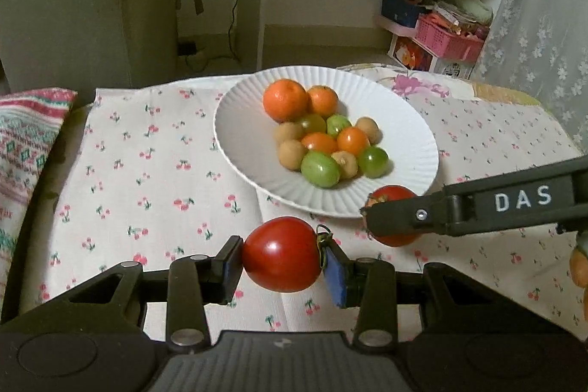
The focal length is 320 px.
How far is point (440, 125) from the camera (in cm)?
39.7
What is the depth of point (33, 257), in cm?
19.9
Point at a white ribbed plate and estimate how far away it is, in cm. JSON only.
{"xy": [245, 136], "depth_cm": 28.5}
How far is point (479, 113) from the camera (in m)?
0.44
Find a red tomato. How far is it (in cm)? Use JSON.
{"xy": [281, 253], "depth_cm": 13.5}
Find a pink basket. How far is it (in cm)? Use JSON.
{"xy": [450, 37], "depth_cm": 98.8}
